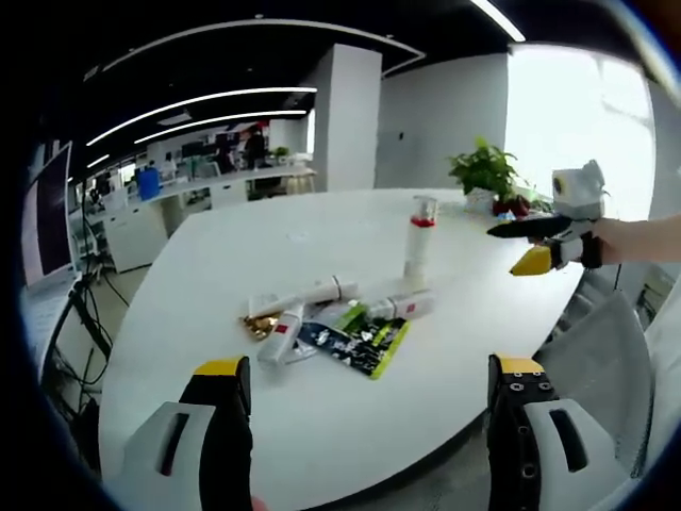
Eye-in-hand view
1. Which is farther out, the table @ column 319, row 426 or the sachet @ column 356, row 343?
The sachet, it's more distant.
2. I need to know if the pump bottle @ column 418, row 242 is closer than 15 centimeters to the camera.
no
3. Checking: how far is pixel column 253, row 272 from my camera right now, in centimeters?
Depth: 44.0 centimeters.
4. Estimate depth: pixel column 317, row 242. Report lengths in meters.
Around 0.587 meters.
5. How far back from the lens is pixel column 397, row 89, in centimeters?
That's 269.6 centimeters.
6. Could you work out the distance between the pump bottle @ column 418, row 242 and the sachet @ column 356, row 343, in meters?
Estimated: 0.200 meters.
